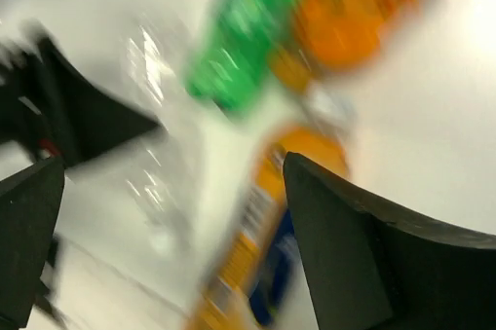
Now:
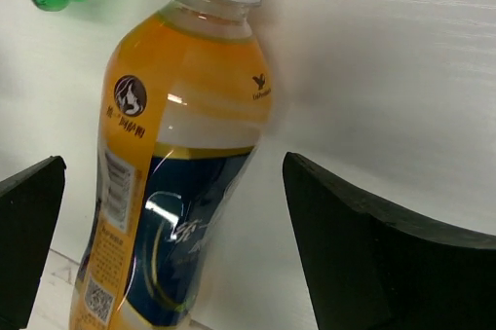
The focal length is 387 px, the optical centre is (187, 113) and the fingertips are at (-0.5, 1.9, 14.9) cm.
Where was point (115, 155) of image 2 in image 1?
[259, 187]
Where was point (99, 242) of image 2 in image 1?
[232, 250]
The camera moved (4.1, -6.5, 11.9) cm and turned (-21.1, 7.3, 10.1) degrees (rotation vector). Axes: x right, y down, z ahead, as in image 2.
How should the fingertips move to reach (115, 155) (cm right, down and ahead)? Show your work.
Same point in image 1: (259, 187)
Lens distortion: small
Without the rotation = (259, 187) rotated by (21.1, -7.3, -10.1) degrees = (208, 34)
Disparity in y = 34 - 155 = -121 px
Pixels from centre = 34 - 113 = -79 px
Depth = (focal length * move down - pixels from centre * move ahead) / disparity = (387 * (-6.5) - (-79) * 11.9) / (-121) = (-2515.5 - (-940.1)) / (-121) = -1575.4 / (-121) = 13.0 cm
Right of the camera = (x - centre x) * depth / focal length = (115 - 187) * 13.0 / 387 = -2.4 cm
Down from the camera = (y - centre y) * depth / focal length = (155 - 113) * 13.0 / 387 = 1.4 cm
Offset = (right, down, depth) - fingertips = (-2.4, 1.4, 13.0) - (-0.5, 1.9, 14.9) = (-1.9, -0.5, -1.9) cm
Between the fingers? maybe
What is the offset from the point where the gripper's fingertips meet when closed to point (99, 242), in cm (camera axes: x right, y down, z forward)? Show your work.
Same point in image 1: (232, 250)
Lens distortion: small
Without the rotation = (232, 250) rotated by (21.1, -7.3, -10.1) degrees = (191, 97)
Disparity in y = 97 - 242 = -145 px
Pixels from centre = 97 - 113 = -16 px
Depth = (focal length * move down - pixels from centre * move ahead) / disparity = (387 * (-6.5) - (-16) * 11.9) / (-145) = (-2515.5 - (-190.4)) / (-145) = -2325.1 / (-145) = 16.0 cm
Right of the camera = (x - centre x) * depth / focal length = (99 - 187) * 16.0 / 387 = -3.6 cm
Down from the camera = (y - centre y) * depth / focal length = (242 - 113) * 16.0 / 387 = 5.3 cm
Offset = (right, down, depth) - fingertips = (-3.6, 5.3, 16.0) - (-0.5, 1.9, 14.9) = (-3.1, 3.4, 1.1) cm
Between the fingers? no
